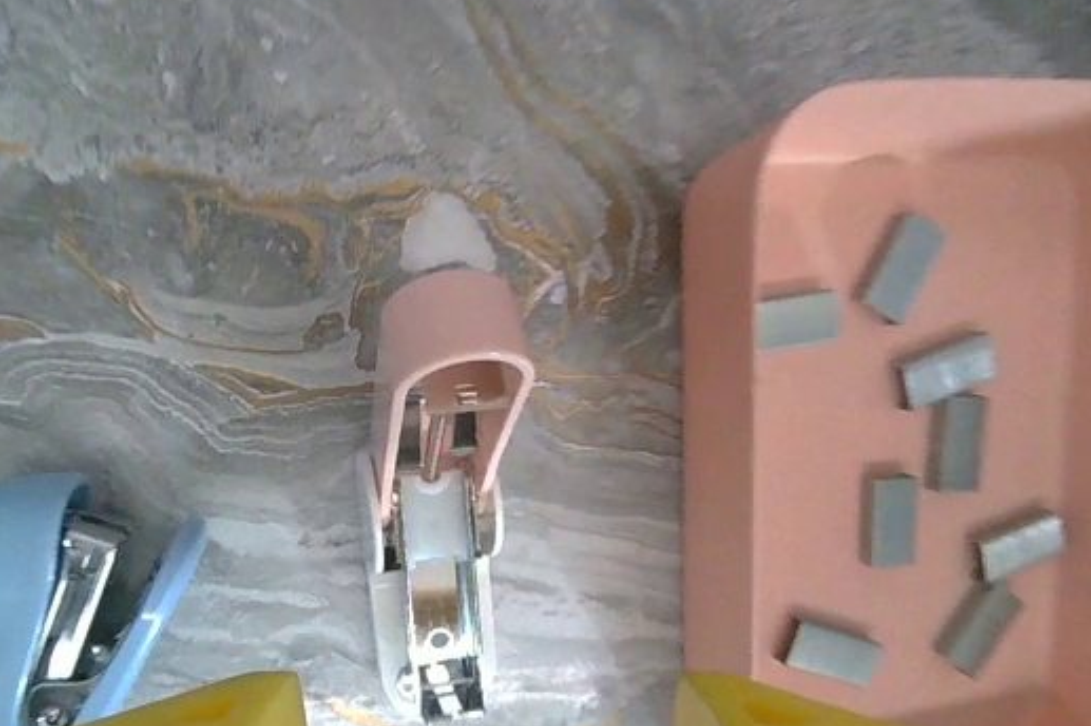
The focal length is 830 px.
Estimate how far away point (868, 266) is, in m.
0.207
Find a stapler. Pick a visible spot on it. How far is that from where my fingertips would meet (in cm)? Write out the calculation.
Where the fingertips would meet: at (488, 718), depth ≈ 9.3 cm
Stapler: at (454, 364), depth ≈ 11.9 cm
Ahead = object depth - fingertip depth = 11.9 - 9.3 = 2.6 cm
Right of the fingertips ≈ -0.4 cm
Down from the fingertips ≈ -4.1 cm
Distance = √(ahead² + right² + down²) = √(2.6² + (-0.4)² + (-4.1)²) = 4.9 cm
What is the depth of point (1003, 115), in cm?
18.2
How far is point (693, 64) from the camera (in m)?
0.192
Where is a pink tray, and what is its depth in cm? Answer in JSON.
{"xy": [1026, 167], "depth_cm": 21.4}
